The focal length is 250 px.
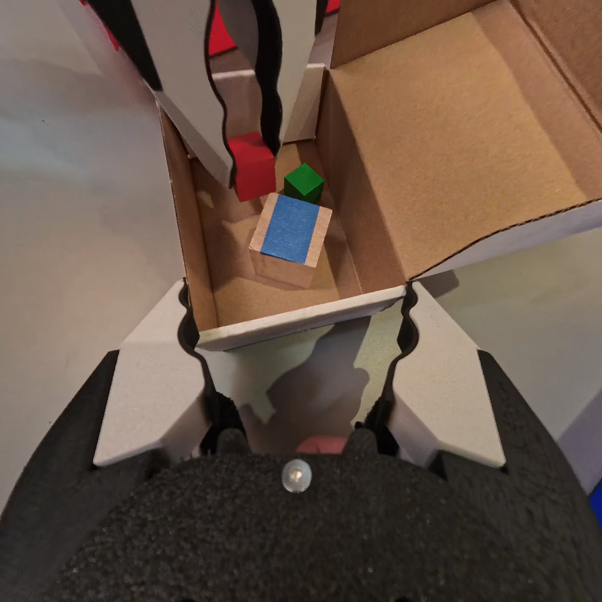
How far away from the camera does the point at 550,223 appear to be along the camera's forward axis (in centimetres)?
9.9

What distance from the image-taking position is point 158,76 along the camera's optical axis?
0.290 ft

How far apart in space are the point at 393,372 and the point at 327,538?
0.04 meters

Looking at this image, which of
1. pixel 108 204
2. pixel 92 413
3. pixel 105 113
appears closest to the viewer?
pixel 92 413

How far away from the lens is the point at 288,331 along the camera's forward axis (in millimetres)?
148

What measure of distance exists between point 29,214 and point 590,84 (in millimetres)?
335

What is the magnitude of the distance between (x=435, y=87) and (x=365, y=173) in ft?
0.20

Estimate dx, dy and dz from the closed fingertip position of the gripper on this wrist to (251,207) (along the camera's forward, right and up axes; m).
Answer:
(0.038, -0.037, 0.055)

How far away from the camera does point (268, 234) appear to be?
14.2 cm

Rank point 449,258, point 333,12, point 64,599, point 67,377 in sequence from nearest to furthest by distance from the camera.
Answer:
point 64,599, point 449,258, point 67,377, point 333,12

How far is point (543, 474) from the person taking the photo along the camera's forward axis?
2.08 inches

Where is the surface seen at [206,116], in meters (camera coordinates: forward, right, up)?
(0.107, -0.040, 0.078)

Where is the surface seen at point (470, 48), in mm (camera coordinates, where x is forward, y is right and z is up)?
(140, 94, 140)

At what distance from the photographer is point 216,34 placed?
8.59 inches

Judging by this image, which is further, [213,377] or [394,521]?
[213,377]

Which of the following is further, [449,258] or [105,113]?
[105,113]

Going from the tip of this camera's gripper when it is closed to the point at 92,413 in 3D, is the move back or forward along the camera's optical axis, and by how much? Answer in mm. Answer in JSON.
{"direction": "back", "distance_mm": 87}

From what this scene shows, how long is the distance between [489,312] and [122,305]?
9.92 inches

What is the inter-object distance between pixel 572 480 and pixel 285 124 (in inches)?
6.55

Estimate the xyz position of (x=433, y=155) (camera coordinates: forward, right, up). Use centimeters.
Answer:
(13.3, 7.0, 7.7)

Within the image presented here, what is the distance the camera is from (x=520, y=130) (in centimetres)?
12.5

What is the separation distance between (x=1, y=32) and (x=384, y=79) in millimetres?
344

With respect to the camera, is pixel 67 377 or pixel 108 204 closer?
pixel 67 377

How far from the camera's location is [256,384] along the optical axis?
157mm

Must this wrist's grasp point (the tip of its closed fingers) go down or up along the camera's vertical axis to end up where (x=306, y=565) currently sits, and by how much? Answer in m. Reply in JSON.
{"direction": "down", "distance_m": 0.056}

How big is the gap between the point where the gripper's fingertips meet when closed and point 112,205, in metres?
0.15

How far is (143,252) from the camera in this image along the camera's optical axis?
17.7cm
